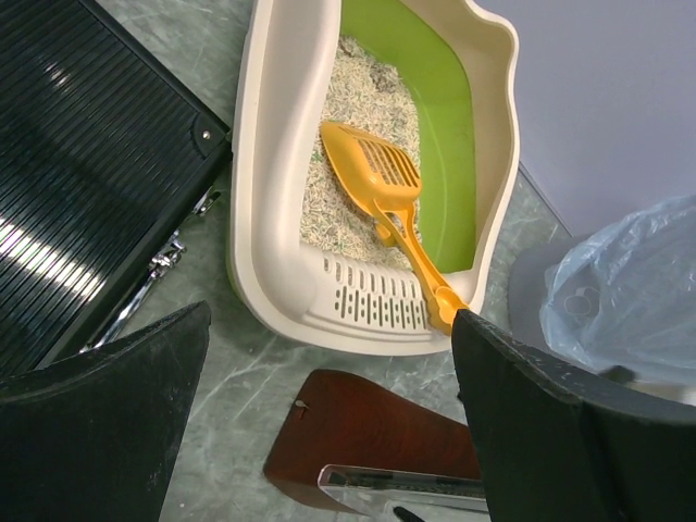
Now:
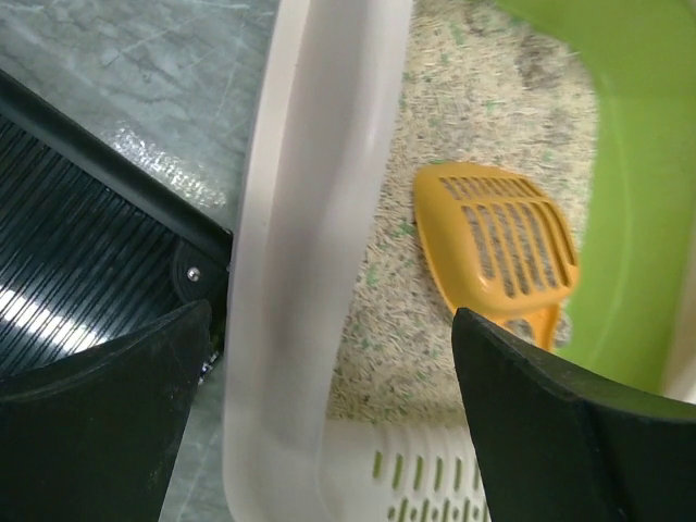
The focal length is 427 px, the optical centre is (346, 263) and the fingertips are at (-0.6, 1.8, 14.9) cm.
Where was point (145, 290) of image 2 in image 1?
[176, 137]
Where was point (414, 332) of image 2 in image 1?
[327, 227]
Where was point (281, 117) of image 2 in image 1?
[262, 50]
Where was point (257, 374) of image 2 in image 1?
[257, 184]
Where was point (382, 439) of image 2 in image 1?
[327, 254]
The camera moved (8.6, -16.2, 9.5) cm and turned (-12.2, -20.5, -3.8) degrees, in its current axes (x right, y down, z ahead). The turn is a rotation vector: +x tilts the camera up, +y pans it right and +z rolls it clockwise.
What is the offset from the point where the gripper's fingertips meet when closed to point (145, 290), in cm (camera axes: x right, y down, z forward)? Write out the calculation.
Same point in image 1: (176, 137)
Lens distortion: small
Without the rotation = (176, 137) rotated by (12.2, 20.5, 3.8) degrees = (342, 36)
Disparity in y = 36 - 290 = -254 px
Pixels from centre = 36 - 263 = -227 px
Depth = (focal length * move down - pixels from centre * move ahead) / disparity = (427 * (-16.2) - (-227) * 9.5) / (-254) = (-6917.4 - (-2156.5)) / (-254) = -4760.9 / (-254) = 18.7 cm
Right of the camera = (x - centre x) * depth / focal length = (145 - 346) * 18.7 / 427 = -8.8 cm
Down from the camera = (y - centre y) * depth / focal length = (290 - 263) * 18.7 / 427 = 1.2 cm
Offset = (right, down, depth) - fingertips = (-8.8, 1.2, 18.7) - (-0.6, 1.8, 14.9) = (-8.2, -0.6, 3.8) cm
Between the fingers? no
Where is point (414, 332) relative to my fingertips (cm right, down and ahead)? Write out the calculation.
Same point in image 1: (327, 227)
Lens distortion: small
Without the rotation = (327, 227) rotated by (12.2, 20.5, 3.8) degrees = (494, 131)
Disparity in y = 131 - 332 = -201 px
Pixels from centre = 131 - 263 = -132 px
Depth = (focal length * move down - pixels from centre * move ahead) / disparity = (427 * (-16.2) - (-132) * 9.5) / (-201) = (-6917.4 - (-1254)) / (-201) = -5663.4 / (-201) = 28.2 cm
Right of the camera = (x - centre x) * depth / focal length = (414 - 346) * 28.2 / 427 = 4.5 cm
Down from the camera = (y - centre y) * depth / focal length = (332 - 263) * 28.2 / 427 = 4.6 cm
Offset = (right, down, depth) - fingertips = (4.5, 4.6, 28.2) - (-0.6, 1.8, 14.9) = (5.1, 2.8, 13.3) cm
Between the fingers? no
